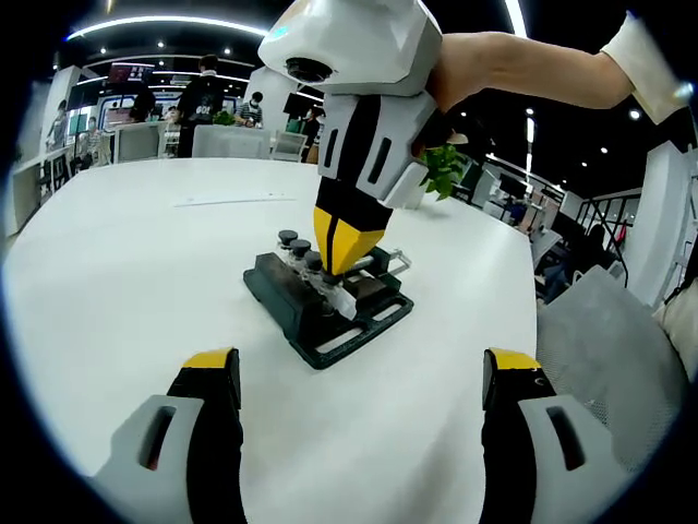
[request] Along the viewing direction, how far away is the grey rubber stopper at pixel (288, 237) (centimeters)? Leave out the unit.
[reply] 21.0
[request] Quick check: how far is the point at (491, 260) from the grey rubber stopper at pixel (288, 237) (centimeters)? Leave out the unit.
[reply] 55.3
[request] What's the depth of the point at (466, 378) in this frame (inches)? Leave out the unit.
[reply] 7.3
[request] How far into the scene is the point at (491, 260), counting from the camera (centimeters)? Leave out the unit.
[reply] 55.5
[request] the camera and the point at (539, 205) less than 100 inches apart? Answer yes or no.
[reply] no
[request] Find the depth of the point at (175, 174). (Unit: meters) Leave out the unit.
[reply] 0.510
